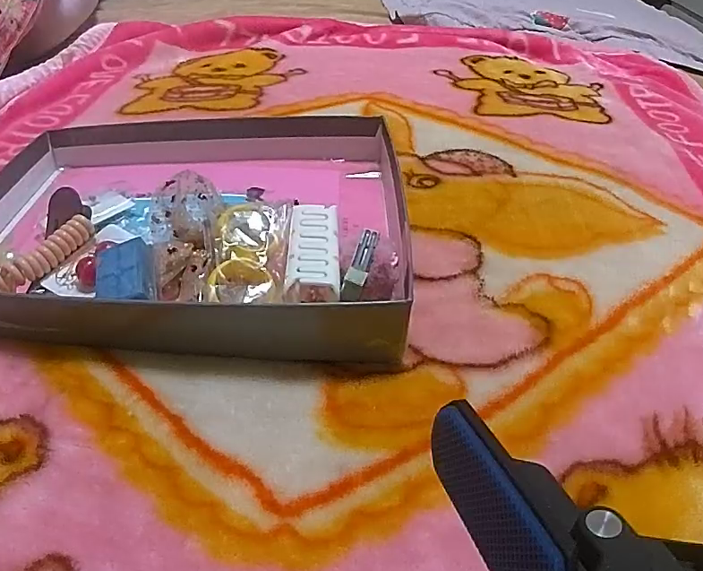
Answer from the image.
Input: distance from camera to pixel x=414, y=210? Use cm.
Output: About 39.7 cm
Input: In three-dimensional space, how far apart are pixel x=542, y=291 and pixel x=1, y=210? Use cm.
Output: About 39.6 cm
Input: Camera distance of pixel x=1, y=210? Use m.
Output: About 0.363 m
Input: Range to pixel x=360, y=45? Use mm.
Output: About 697 mm
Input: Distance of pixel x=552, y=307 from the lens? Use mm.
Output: About 316 mm
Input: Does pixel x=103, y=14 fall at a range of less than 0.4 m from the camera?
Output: No
